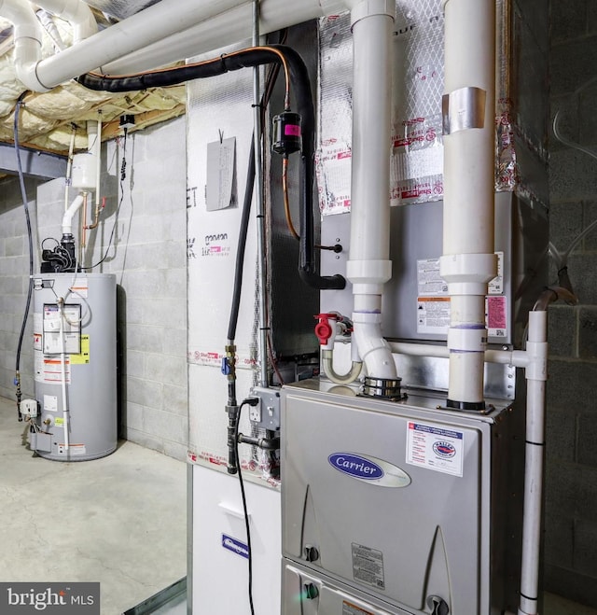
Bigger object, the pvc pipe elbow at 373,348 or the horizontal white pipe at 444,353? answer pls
the horizontal white pipe

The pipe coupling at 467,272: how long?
0.11m

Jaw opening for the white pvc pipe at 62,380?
0.02m

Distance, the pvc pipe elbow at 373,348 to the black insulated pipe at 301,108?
0.58m

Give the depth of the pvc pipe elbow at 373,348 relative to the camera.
1.29m

